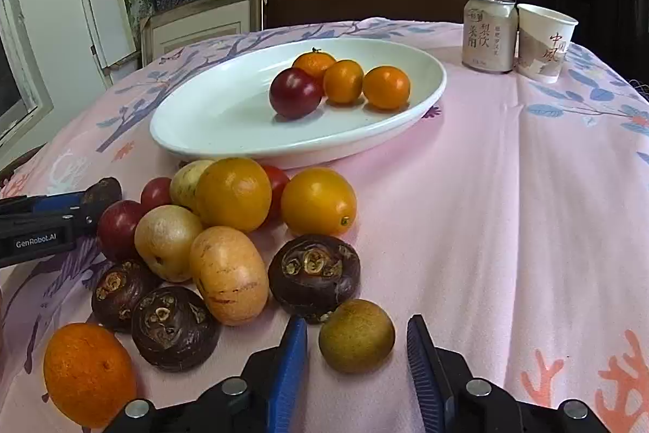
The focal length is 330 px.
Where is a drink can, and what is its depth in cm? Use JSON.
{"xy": [489, 34], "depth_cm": 29.9}
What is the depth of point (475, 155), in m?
0.22
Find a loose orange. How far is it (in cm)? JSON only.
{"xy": [88, 375], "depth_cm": 9.1}
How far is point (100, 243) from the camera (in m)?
0.16
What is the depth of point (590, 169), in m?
0.19
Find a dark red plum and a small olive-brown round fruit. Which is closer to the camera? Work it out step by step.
Dark red plum: at (294, 93), depth ≈ 23.3 cm
Small olive-brown round fruit: at (356, 335), depth ≈ 11.8 cm
Comparison: 11.8 < 23.3
Closer to the camera: small olive-brown round fruit
